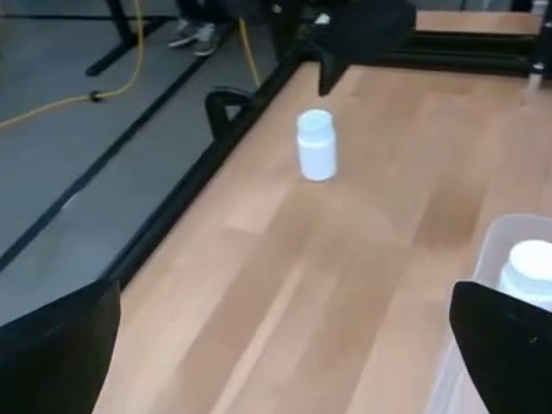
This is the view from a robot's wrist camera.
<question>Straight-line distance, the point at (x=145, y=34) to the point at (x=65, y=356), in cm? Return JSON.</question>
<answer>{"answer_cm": 359.4}</answer>
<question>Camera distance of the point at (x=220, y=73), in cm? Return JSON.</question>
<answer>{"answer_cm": 268.7}</answer>
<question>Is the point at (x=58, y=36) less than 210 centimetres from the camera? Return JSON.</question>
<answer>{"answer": false}</answer>
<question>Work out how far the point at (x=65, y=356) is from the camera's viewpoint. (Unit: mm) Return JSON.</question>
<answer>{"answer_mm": 77}</answer>
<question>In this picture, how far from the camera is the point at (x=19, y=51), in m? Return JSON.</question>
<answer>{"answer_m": 3.476}</answer>
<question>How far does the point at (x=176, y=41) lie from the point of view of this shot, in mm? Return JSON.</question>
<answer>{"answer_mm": 3100}</answer>
